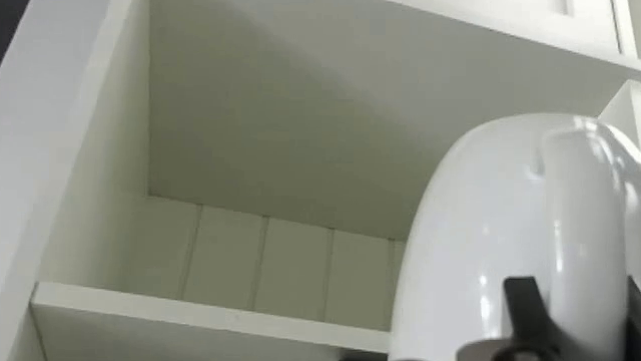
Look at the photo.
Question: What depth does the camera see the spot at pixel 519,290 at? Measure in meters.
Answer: 0.152

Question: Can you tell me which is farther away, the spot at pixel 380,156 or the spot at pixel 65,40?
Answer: spot at pixel 65,40

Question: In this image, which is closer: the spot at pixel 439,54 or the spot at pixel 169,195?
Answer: spot at pixel 439,54

